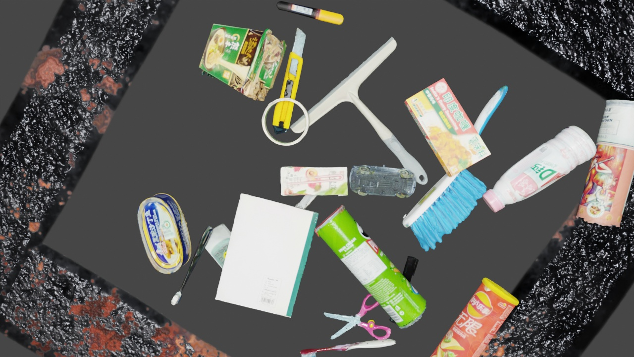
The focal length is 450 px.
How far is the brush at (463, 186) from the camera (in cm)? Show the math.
Opposite edges: (507, 87), (405, 227)
True span parallel to the image plane ≈ 31.3 cm
Span in the image = √((507 − 405)² + (227 − 87)²) = 173 px
Depth = focal length × true span ÷ span in the image = 450 × 31.3 ÷ 173 = 81.4 cm
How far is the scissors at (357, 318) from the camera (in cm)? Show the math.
Opposite edges: (330, 336), (389, 336)
True span parallel to the image plane ≈ 11.4 cm
Span in the image = 389 − 330 = 59 px
Depth = focal length × true span ÷ span in the image = 450 × 11.4 ÷ 59 = 86.9 cm
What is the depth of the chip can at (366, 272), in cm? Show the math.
Opposite edges: (328, 217), (417, 320)
True span parallel to the image plane ≈ 24.7 cm
Span in the image = √((417 − 328)² + (320 − 217)²) = 136 px
Depth = focal length × true span ÷ span in the image = 450 × 24.7 ÷ 136 = 81.7 cm
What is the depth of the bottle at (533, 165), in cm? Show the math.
Opposite edges: (486, 203), (590, 136)
True span parallel to the image plane ≈ 22.0 cm
Span in the image = √((590 − 486)² + (203 − 136)²) = 124 px
Depth = focal length × true span ÷ span in the image = 450 × 22.0 ÷ 124 = 79.8 cm
